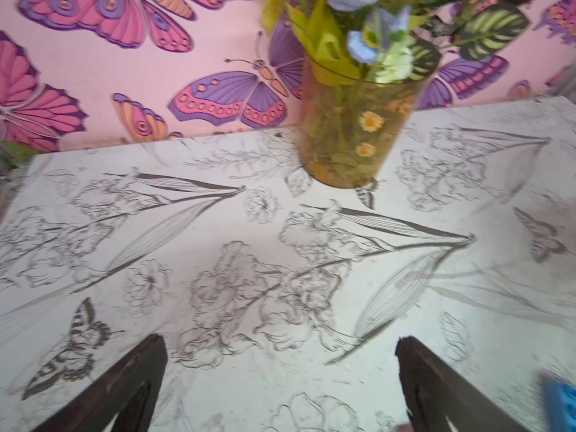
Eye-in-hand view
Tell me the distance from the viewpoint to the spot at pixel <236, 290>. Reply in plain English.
About 11.7 inches from the camera.
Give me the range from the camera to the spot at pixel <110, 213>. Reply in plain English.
About 13.7 inches from the camera.
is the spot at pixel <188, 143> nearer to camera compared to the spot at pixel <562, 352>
no
